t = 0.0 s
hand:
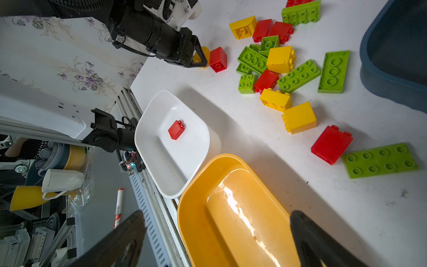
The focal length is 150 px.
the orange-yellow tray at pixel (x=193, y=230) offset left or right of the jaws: Left by 0.038 m.
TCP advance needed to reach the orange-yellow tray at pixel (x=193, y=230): 0.105 m.
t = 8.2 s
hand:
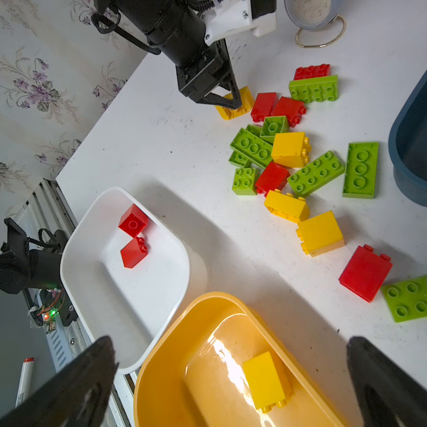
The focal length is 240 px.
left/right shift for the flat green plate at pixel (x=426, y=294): Right by 0.181 m.
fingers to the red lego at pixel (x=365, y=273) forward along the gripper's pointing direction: 0.113 m.
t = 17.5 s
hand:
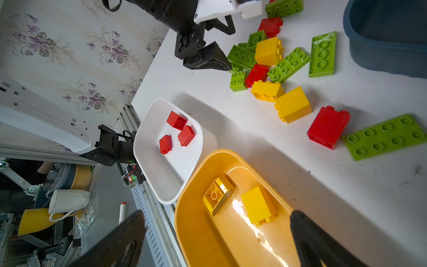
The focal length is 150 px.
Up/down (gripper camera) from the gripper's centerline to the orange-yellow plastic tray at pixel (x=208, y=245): Down.
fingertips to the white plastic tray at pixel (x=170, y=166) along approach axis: 0.251 m.
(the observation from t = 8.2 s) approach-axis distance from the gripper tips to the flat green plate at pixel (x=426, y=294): 0.099 m.
